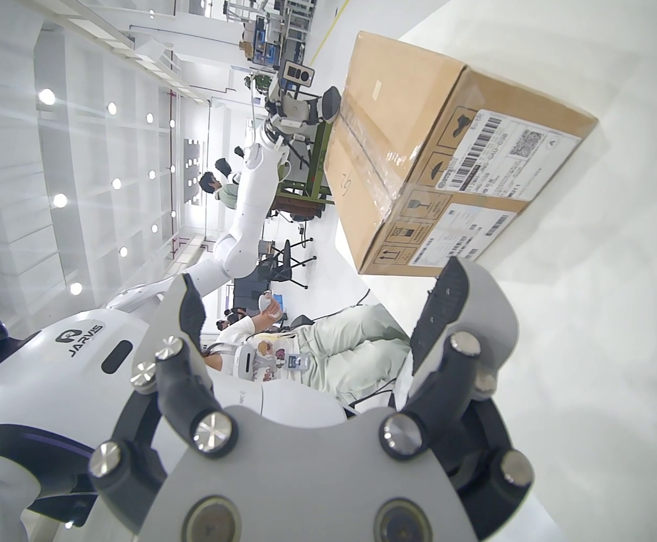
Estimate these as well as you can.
(1) How far are the surface at (80, 269) and the box at (411, 131) from each other?
Solution: As the crow flies, the surface at (80, 269) to the box at (411, 131) is 5.68 m.
(2) Looking at this photo, what's the depth of the box at (411, 131)?
Solution: The z-distance from the camera to the box at (411, 131) is 0.22 m.
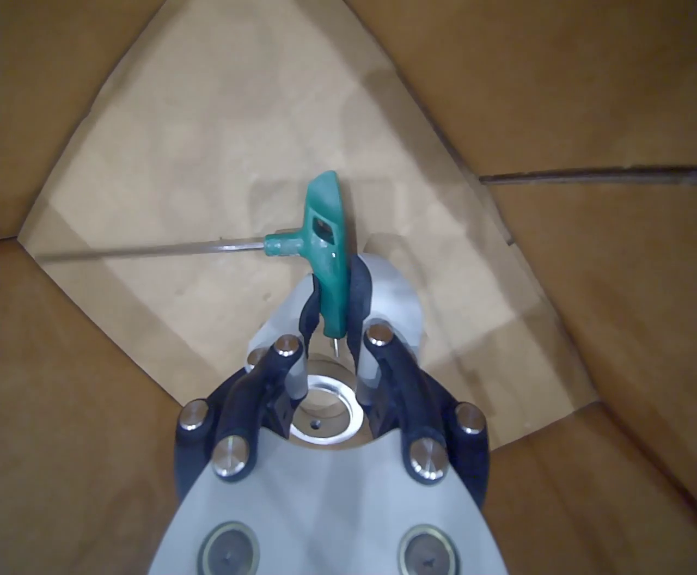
(3) How far are the box floor at (219, 137) and the surface at (456, 97) from each other?
Solution: As the crow flies, the box floor at (219, 137) to the surface at (456, 97) is 0.10 m.
(4) Looking at this photo, what's the depth of the surface at (510, 426)?
Solution: The z-distance from the camera to the surface at (510, 426) is 0.15 m.
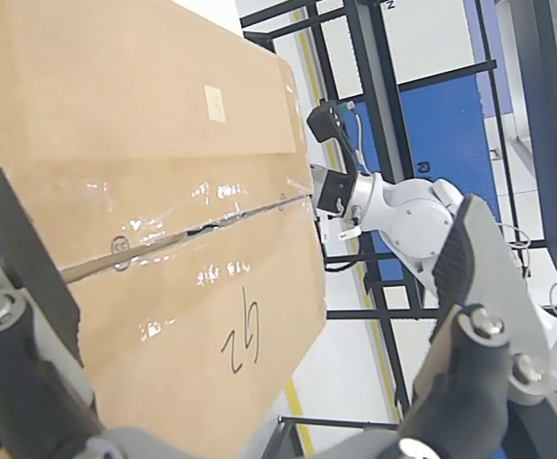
(5) How far are the surface at (108, 103) and the surface at (66, 8) from each other?
Solution: As the crow flies, the surface at (108, 103) to the surface at (66, 8) is 0.03 m.
(6) Looking at this photo, what's the depth of the box at (97, 127)?
Solution: The z-distance from the camera to the box at (97, 127) is 0.15 m.
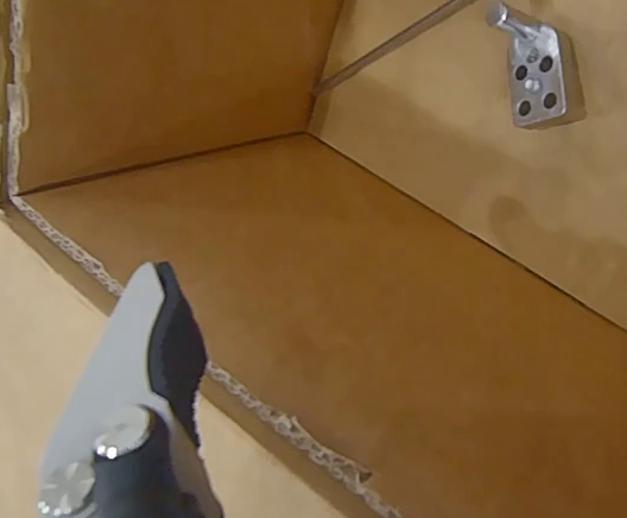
(7) How far are the surface at (363, 7) and the surface at (268, 506) from each other?
Solution: As the crow flies, the surface at (363, 7) to the surface at (268, 506) is 0.22 m.
(8) Looking at this photo, what's the depth of the small drilled metal block at (542, 77)?
Solution: The z-distance from the camera to the small drilled metal block at (542, 77) is 0.21 m.
